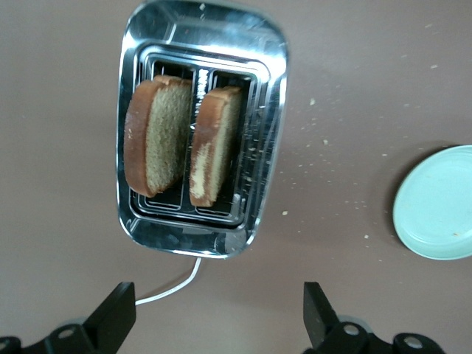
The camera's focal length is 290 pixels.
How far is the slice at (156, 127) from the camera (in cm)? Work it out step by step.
True span ≈ 10.4 cm
Edge pixels: (148, 196), (163, 76)
Span in the image = √((163 - 148)² + (196 - 76)²) = 121 px
Distance from the camera = focal length · true span / span in the image = 290 · 10.4 / 121 = 24.9 cm
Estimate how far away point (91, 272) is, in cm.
52.8
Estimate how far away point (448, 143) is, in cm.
44.6
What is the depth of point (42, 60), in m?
0.418
